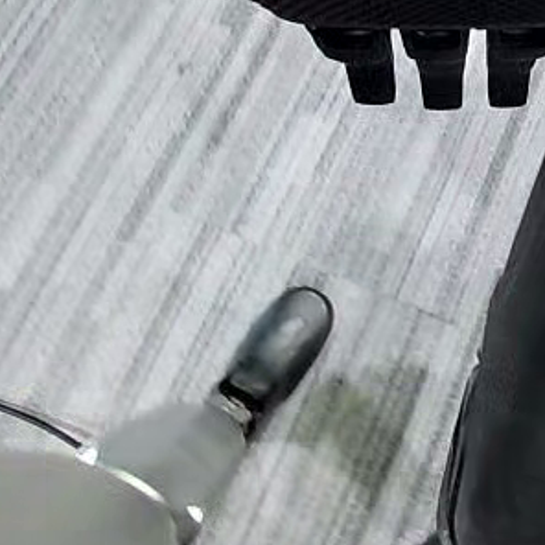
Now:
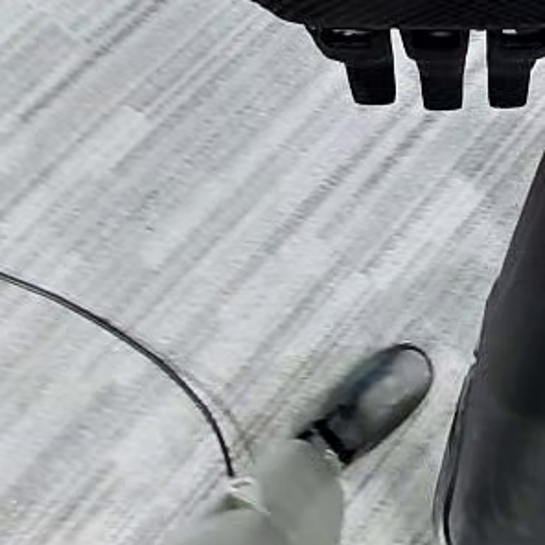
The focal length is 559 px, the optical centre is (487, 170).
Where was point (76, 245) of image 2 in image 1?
out of view
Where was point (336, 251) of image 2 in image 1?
[202, 223]
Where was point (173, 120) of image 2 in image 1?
out of view
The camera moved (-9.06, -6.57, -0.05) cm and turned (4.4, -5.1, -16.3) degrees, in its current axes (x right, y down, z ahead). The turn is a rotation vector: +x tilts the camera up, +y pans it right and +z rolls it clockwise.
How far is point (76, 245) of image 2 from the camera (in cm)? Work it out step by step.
In image 1: out of view, so can't triangulate
Depth ≈ 58.4 cm
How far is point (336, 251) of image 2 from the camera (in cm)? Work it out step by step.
In image 1: (202, 223)
Lens distortion: small
With the camera's turn undone = (202, 223) rotated by (-4.4, 5.1, 16.3) degrees = (251, 190)
Disparity in x = 251 − 336 = -85 px
Pixels from centre = 251 − 487 = -236 px
Depth = (focal length × move right − pixels from centre × move ahead) ÷ disparity = (559 × (-9.06) − (-236) × (-0.05)) ÷ (-85) = (-5064.54 − 11.8) ÷ (-85) = -5076.34 ÷ (-85) = 59.7 cm
